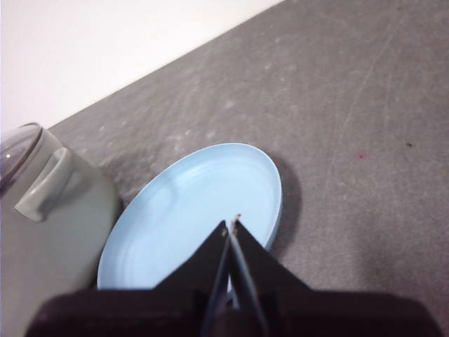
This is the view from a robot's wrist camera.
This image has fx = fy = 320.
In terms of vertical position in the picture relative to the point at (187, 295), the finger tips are further up.
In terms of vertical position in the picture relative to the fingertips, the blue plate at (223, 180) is further up.
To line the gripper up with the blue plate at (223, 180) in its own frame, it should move 0.7 cm to the left and 6.5 cm down.
